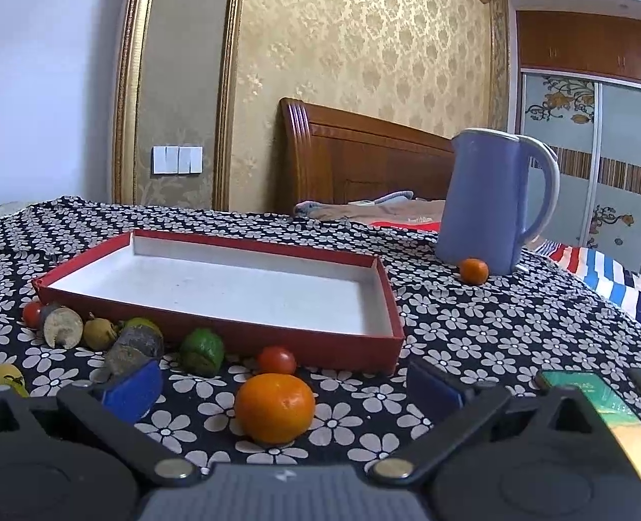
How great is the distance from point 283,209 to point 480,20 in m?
2.328

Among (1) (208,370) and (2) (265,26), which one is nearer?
(1) (208,370)

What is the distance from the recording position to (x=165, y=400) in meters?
0.208

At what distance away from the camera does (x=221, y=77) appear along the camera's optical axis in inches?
45.40

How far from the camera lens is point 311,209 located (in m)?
1.379

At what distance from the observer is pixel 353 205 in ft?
4.843

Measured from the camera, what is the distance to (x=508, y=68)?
261.1 centimetres

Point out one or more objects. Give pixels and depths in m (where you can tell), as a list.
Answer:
- small orange (474,270): 0.503 m
- blue kettle (493,207): 0.552 m
- phone (617,428)

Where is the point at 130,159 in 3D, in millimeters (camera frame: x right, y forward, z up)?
(-576, 1018, 318)

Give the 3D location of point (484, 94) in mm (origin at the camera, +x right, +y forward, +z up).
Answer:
(1288, 2495, 1268)

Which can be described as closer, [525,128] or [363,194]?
[363,194]

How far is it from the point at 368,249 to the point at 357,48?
1.377 meters

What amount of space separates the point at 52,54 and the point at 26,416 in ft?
4.136

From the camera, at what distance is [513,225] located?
21.79 inches

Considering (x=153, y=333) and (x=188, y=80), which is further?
(x=188, y=80)

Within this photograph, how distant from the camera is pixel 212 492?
4.8 cm

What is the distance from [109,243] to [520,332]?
1.580 feet

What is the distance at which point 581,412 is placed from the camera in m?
0.066
